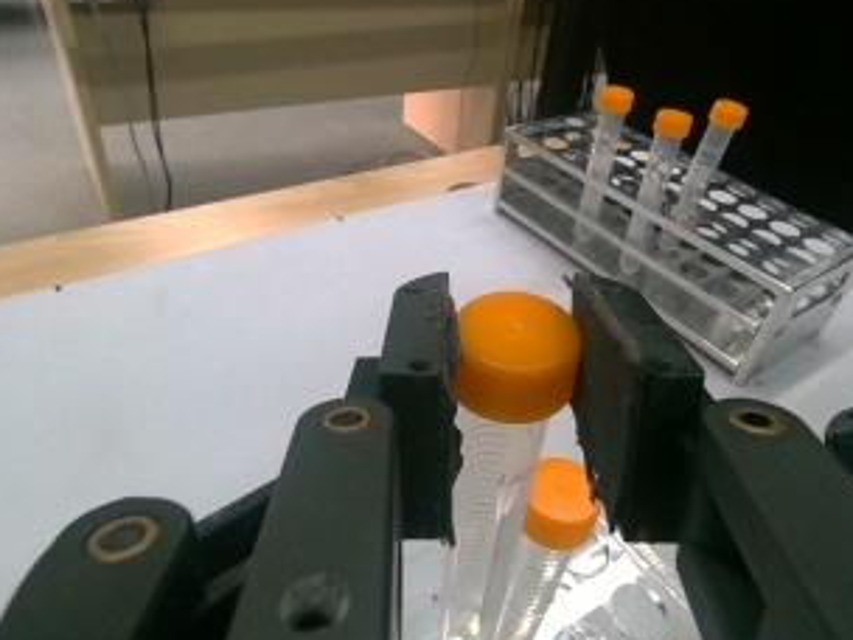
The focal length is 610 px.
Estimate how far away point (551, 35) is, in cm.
155.0
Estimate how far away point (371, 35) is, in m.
1.601
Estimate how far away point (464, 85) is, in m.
1.819
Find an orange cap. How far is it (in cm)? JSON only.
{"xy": [562, 509], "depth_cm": 14.7}
